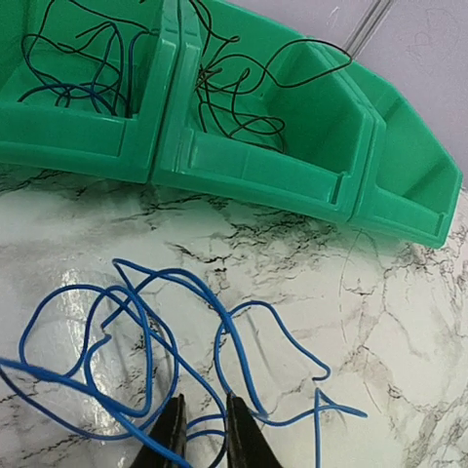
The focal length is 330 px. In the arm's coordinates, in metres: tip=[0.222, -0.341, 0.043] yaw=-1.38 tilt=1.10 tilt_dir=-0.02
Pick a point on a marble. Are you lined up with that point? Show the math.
Marble: at (406, 321)
Spot straight below the gripper: (174, 420)
Offset right in the picture ≈ 0.167 m
Offset up in the picture ≈ 0.058 m
Picture right, in the arm's axes = (cos(yaw), sin(yaw)) = (cos(-1.38), sin(-1.38)) = (0.190, -0.982)
Picture up, in the arm's axes = (-sin(yaw), cos(yaw)) = (0.982, 0.190)
Move = offset right × picture right + offset up × picture up = 0.167 × (0.190, -0.982) + 0.058 × (0.982, 0.190) = (0.089, -0.153) m
Goal = tip + move = (0.222, -0.341) + (0.089, -0.153) = (0.311, -0.494) m
Length of the move = √(0.089² + (-0.153)²) = 0.177 m
Lined up (within 0.02 m)? 0.177 ≥ 0.02, so no
